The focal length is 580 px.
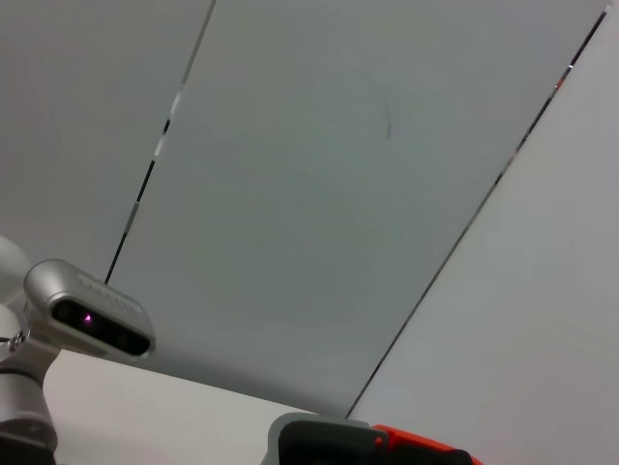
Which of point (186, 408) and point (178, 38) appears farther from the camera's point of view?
point (186, 408)

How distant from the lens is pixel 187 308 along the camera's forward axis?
2.546 ft

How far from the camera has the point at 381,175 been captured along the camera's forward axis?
720 mm

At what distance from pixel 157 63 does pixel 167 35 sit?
1.24 inches

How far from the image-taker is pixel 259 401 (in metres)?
0.823

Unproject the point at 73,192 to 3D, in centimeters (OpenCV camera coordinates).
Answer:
(-27.7, -4.8, 67.6)

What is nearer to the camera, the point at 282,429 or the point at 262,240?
the point at 282,429

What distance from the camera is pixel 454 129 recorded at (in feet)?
2.308

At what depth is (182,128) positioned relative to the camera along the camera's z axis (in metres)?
0.657

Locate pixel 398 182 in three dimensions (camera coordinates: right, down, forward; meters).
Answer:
(0.103, -0.064, 0.728)

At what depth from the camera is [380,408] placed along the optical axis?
2.801 feet

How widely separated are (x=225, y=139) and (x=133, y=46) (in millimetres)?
135

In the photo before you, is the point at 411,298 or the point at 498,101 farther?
the point at 411,298

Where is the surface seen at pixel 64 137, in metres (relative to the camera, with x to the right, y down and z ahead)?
(-0.274, -0.106, 0.644)

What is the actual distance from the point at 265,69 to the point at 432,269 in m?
0.354

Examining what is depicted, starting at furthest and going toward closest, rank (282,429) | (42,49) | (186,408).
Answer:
1. (186,408)
2. (42,49)
3. (282,429)

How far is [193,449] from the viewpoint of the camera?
0.684 meters

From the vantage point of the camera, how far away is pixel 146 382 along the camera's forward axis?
744mm

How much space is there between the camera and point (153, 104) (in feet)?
2.100

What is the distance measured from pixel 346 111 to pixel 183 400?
41.2cm

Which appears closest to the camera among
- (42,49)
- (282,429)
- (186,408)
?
(282,429)

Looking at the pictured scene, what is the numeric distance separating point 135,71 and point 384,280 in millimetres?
409

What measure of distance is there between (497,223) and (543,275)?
99 mm
